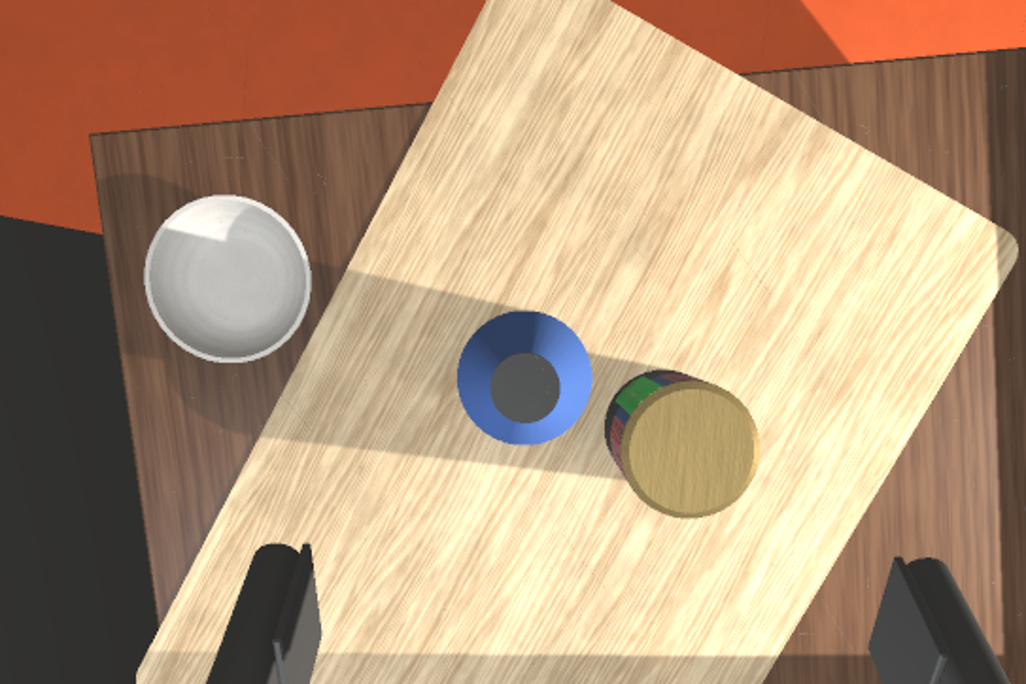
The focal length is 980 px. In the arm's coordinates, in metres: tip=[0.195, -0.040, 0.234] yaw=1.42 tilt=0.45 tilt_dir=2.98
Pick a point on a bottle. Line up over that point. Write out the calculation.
Bottle: pixel (524, 378)
Going straight down, the gripper lands at: (542, 394)
Error right in the picture ~ -0.008 m
Error up in the picture ~ 0.007 m
Picture right, in the arm's axes = (cos(yaw), sin(yaw)) = (cos(1.42), sin(1.42)) = (0.150, 0.989)
Picture up, in the arm's axes = (-sin(yaw), cos(yaw)) = (-0.989, 0.150)
Move = error right * picture right + error up * picture up = -0.008 * (0.150, 0.989) + 0.007 * (-0.989, 0.150) = (-0.008, -0.007) m
Target = tip + move = (0.195, -0.040) + (-0.008, -0.007) = (0.187, -0.047) m
Length of the move = sqrt((-0.008)**2 + (-0.007)**2) = 0.011 m
Lined up to begin with (within 0.02 m)? 0.011 < 0.02, so yes
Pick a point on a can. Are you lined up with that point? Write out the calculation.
Can: pixel (683, 443)
Going straight down, the gripper lands at: (542, 394)
Error right in the picture ~ 0.077 m
Error up in the picture ~ -0.032 m
Picture right, in the arm's axes = (cos(yaw), sin(yaw)) = (cos(1.42), sin(1.42)) = (0.150, 0.989)
Picture up, in the arm's axes = (-sin(yaw), cos(yaw)) = (-0.989, 0.150)
Move = error right * picture right + error up * picture up = 0.077 * (0.150, 0.989) + (-0.032) * (-0.989, 0.150) = (0.043, 0.071) m
Target = tip + move = (0.195, -0.040) + (0.043, 0.071) = (0.238, 0.031) m
Length of the move = sqrt(0.043**2 + 0.071**2) = 0.083 m
Lined up (within 0.02 m)? 0.083 >= 0.02, so no
